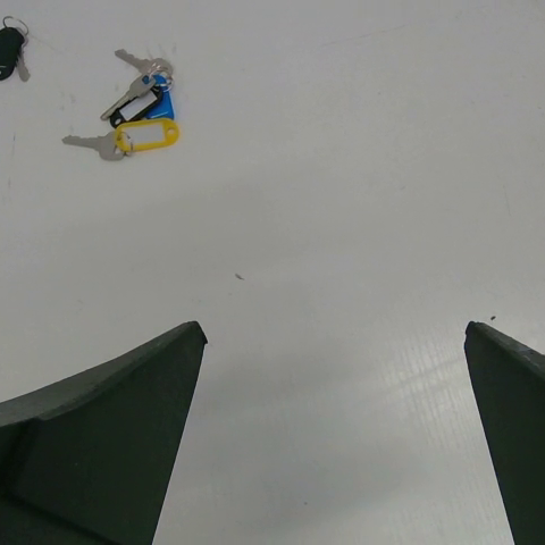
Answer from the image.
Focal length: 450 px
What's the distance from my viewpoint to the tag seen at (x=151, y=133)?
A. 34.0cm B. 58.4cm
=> A. 34.0cm
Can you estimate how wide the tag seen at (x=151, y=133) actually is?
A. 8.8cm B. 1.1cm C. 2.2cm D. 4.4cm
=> C. 2.2cm
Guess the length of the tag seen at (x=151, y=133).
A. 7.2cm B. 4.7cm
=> B. 4.7cm
